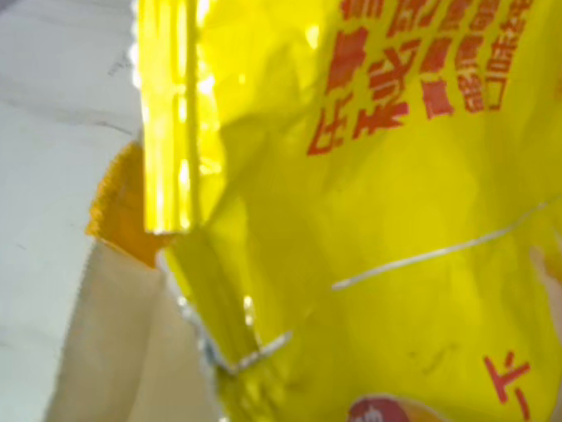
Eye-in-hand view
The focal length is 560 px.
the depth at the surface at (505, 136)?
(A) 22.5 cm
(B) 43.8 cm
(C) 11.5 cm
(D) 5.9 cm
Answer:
(C)
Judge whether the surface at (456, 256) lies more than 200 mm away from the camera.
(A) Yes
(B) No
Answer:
(B)
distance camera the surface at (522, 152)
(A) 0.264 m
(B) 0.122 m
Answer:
(B)
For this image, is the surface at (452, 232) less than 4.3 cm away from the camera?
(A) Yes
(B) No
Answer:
(B)
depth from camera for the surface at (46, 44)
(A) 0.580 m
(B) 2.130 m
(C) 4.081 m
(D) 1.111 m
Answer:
(A)
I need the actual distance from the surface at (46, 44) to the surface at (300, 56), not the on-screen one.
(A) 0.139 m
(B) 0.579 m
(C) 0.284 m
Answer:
(B)
